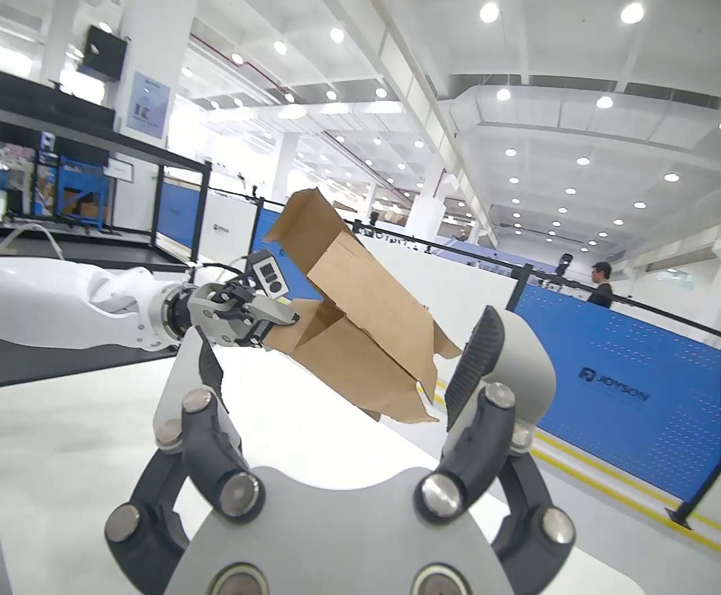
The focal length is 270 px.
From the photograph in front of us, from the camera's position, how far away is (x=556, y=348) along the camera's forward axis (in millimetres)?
1665

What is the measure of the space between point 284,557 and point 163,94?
14.644 ft

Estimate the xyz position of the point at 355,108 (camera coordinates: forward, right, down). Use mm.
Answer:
(5196, 39, -3632)

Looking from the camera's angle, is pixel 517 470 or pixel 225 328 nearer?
pixel 517 470

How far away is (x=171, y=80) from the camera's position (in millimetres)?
3058

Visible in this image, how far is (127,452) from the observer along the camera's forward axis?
1.291 feet

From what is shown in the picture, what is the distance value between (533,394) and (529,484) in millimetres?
24

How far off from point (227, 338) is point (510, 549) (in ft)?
0.99

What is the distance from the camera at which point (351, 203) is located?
729.3 centimetres

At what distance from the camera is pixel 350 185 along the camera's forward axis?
7193 millimetres

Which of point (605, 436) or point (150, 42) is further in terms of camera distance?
point (150, 42)

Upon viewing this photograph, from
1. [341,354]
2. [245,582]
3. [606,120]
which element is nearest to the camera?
[245,582]

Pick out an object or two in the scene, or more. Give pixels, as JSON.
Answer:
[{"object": "carton", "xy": [360, 332]}]

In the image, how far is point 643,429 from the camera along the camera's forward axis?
145.4 cm

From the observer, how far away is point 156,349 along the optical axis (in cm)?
34.6

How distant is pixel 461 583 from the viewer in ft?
0.15

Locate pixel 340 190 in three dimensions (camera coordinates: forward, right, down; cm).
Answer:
(711.8, -34.0, -269.9)

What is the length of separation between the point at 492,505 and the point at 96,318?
0.68m
